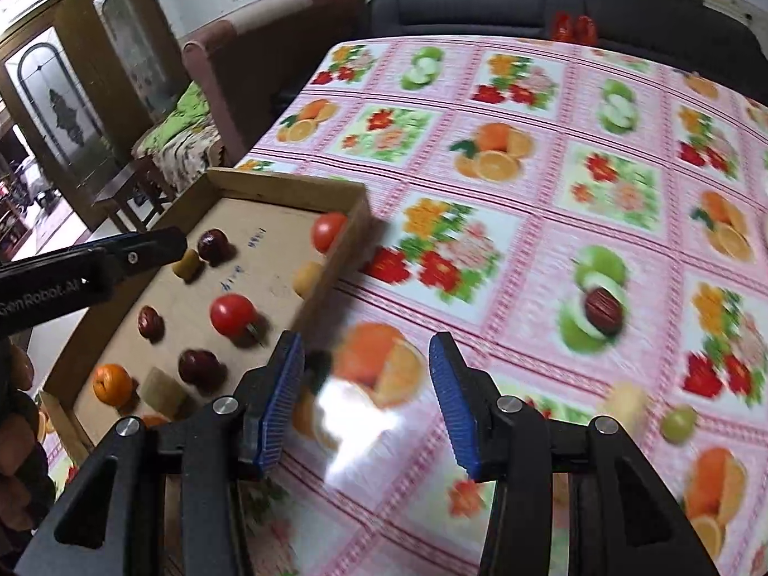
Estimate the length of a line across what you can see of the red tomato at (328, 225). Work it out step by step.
Actual span ≈ 3.2 cm
Edges: (314, 246), (337, 212)
Span in the image = √((337 - 314)² + (246 - 212)²) = 41 px
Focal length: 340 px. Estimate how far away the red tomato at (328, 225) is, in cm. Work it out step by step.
Depth = focal length × actual span / span in the image = 340 × 3.2 / 41 = 26.5 cm
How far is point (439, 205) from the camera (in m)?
0.280
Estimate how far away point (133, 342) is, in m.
0.252
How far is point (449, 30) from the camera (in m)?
1.186
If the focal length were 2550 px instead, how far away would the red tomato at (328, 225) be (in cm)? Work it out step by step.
Depth = focal length × actual span / span in the image = 2550 × 3.2 / 41 = 199.0 cm
